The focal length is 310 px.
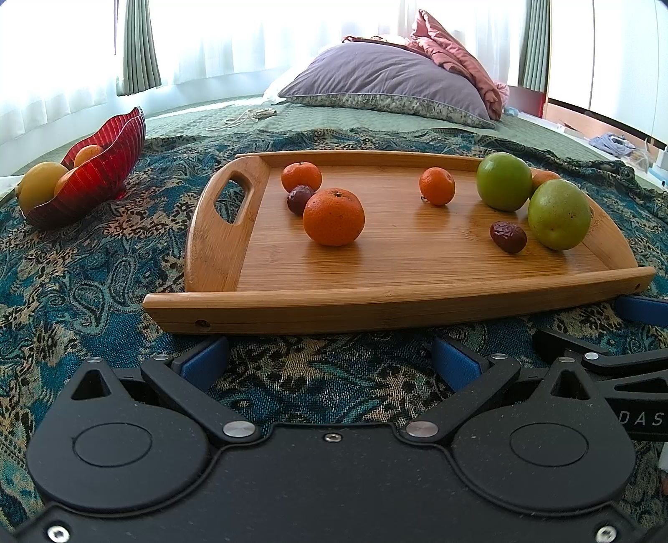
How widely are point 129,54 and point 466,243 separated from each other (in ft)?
5.575

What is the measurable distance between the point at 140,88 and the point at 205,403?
1.721m

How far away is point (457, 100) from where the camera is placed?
76.7cm

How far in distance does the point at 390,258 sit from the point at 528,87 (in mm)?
1841

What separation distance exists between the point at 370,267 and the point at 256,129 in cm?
46.7

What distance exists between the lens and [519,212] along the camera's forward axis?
0.855ft

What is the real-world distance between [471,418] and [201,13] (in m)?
1.836

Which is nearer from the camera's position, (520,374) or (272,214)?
(520,374)

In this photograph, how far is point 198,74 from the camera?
133.1 centimetres

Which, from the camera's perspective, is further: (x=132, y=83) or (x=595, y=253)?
(x=132, y=83)

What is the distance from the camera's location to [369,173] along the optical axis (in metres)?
0.326

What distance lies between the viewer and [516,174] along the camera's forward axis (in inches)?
9.34

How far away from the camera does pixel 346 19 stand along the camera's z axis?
3.961 feet

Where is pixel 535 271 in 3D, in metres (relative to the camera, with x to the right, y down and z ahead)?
(0.145, 0.006, 0.190)

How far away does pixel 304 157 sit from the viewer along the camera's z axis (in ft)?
1.109

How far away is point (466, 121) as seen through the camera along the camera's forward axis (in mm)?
759

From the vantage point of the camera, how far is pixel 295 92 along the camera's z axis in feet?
2.956

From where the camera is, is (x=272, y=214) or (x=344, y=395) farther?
(x=272, y=214)

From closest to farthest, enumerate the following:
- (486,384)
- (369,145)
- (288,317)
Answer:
(486,384) → (288,317) → (369,145)

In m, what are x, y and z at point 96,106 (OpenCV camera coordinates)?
(-1.117, -0.745, 1.015)

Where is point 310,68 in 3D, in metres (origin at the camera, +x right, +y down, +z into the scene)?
(-0.073, -0.651, 0.897)

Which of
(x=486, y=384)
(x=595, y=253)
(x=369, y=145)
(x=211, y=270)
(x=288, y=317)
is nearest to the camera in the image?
(x=486, y=384)

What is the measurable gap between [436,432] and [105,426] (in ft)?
0.249
